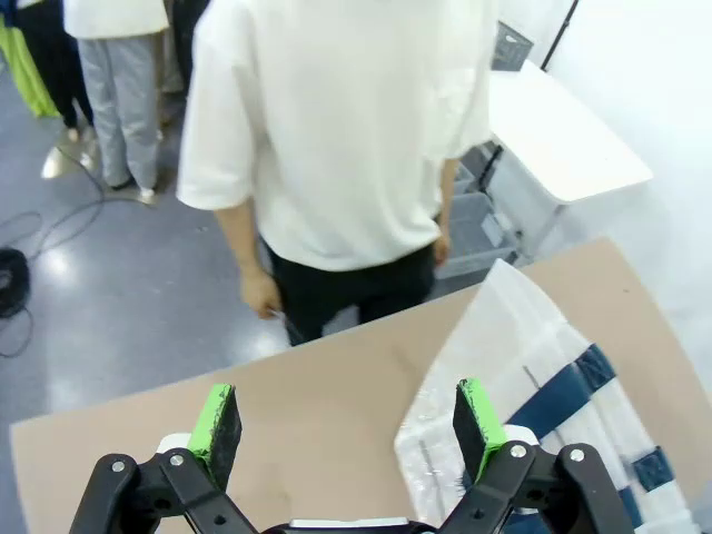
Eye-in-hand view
Input: How far is the spot at (x=528, y=92) from the spot at (x=621, y=293), in millimetres? Return JSON.
Output: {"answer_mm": 743}
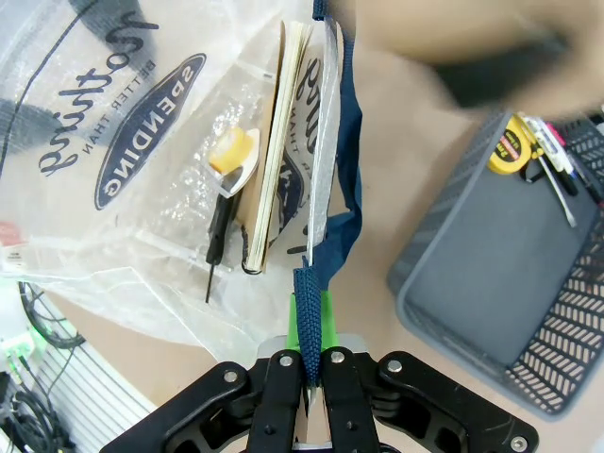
Input: How far is the spot at (x=448, y=330) from the spot at (x=310, y=284), in millimetres? Return JSON.
Output: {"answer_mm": 300}
